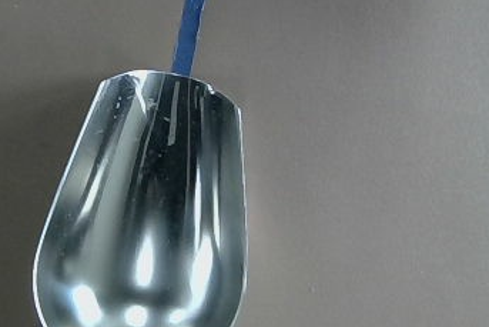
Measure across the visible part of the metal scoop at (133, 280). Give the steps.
Physical size ≈ 9.8 cm
Opposite edges: (39, 249), (236, 315)
Apparent size = √((236 − 39)² + (315 − 249)²) = 208 px
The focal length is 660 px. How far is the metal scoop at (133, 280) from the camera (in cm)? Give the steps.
Depth = focal length × physical size / apparent size = 660 × 9.8 / 208 = 31.1 cm
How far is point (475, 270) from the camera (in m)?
0.35
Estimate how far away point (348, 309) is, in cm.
35.0
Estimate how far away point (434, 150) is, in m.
0.35
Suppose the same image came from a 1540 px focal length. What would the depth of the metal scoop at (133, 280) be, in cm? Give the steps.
Depth = focal length × physical size / apparent size = 1540 × 9.8 / 208 = 72.6 cm
